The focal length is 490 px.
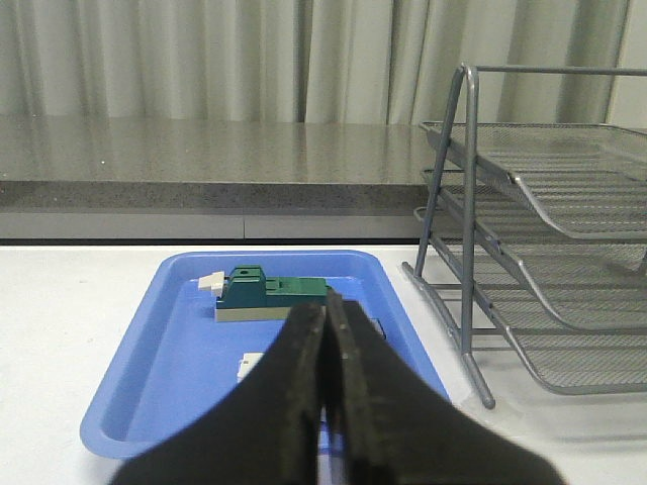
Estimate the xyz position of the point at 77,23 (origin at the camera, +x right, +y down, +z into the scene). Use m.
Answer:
(-0.592, -0.471, 1.199)

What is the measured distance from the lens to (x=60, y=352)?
0.47 m

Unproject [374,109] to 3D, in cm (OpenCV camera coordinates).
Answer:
(13.1, -28.8, 129.4)

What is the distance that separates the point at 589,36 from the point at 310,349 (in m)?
1.46

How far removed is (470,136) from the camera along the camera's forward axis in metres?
0.44

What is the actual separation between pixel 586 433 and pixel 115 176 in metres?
0.64

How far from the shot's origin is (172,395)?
16.13 inches

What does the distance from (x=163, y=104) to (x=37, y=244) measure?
0.64 meters

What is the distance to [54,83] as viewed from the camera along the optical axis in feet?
3.96

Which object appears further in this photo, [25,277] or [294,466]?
[25,277]

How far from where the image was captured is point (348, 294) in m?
0.59

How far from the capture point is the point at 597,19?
1.27 metres

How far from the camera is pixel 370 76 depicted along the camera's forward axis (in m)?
1.26

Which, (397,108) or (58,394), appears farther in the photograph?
(397,108)

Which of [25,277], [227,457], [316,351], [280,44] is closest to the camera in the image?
[227,457]

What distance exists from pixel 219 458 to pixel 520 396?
0.43 metres

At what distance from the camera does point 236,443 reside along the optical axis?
0.06m

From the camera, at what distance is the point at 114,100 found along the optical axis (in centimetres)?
123.2

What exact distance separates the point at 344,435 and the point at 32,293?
60.1 centimetres

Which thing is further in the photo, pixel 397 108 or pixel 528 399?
pixel 397 108

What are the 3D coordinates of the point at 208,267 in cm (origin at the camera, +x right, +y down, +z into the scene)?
(-14.2, 5.8, 61.0)

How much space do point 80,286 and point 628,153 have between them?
664 mm

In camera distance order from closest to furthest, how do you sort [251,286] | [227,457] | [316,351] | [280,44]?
[227,457] < [316,351] < [251,286] < [280,44]
